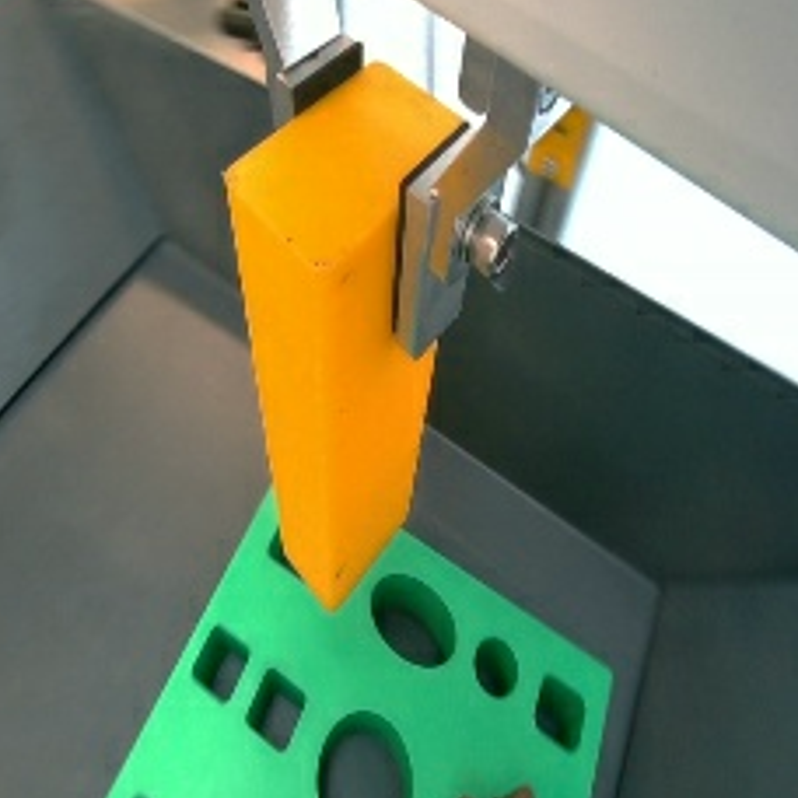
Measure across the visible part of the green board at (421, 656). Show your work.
True size ≈ 24.5 cm
Edge pixels: (183, 656), (589, 656)
Size in the image = 589 − 183 = 406 px
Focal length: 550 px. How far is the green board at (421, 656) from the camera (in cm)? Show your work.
Depth = focal length × true size / size in the image = 550 × 24.5 / 406 = 33.2 cm
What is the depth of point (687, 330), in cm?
32.1
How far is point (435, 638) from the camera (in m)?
0.37
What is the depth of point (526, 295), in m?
0.36
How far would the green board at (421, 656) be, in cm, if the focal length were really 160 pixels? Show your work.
Depth = focal length × true size / size in the image = 160 × 24.5 / 406 = 9.7 cm
